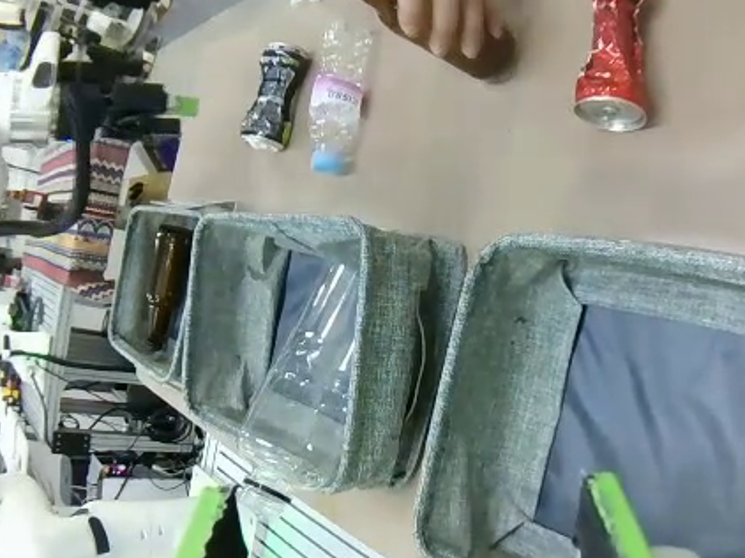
Operator: The crushed red can — depth?
Robot: Looks like 0.397 metres.
Operator: The small plastic bottle seen at (x=345, y=55) less wide than 0.03 metres?
Robot: nope
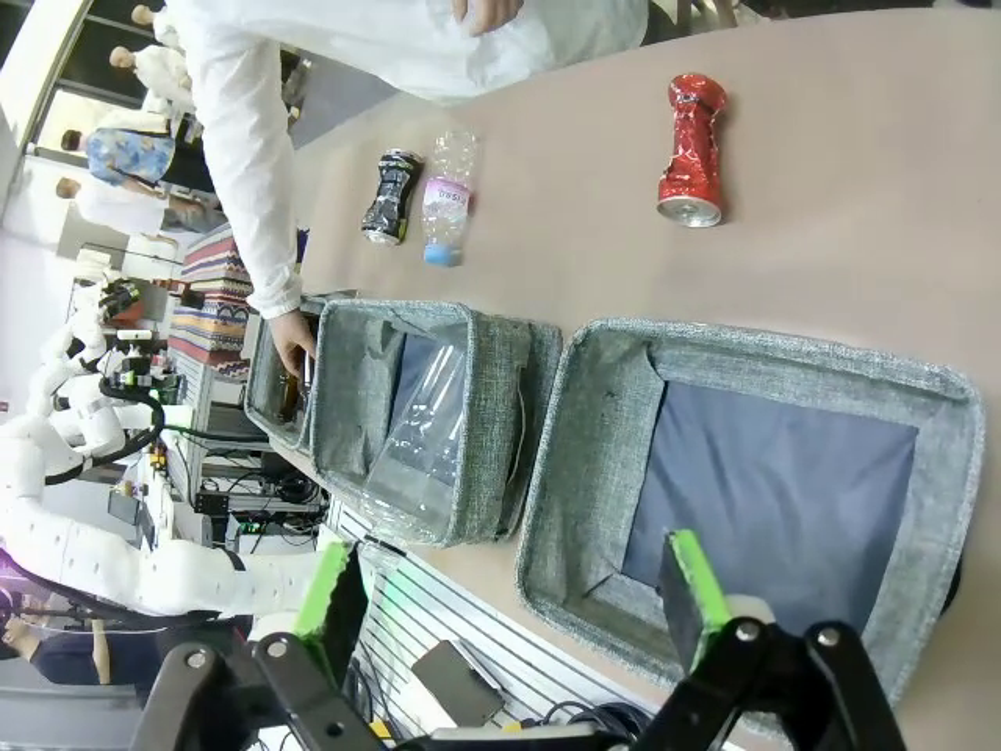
Operator: The crushed red can — depth?
Robot: Looks like 0.397 metres.
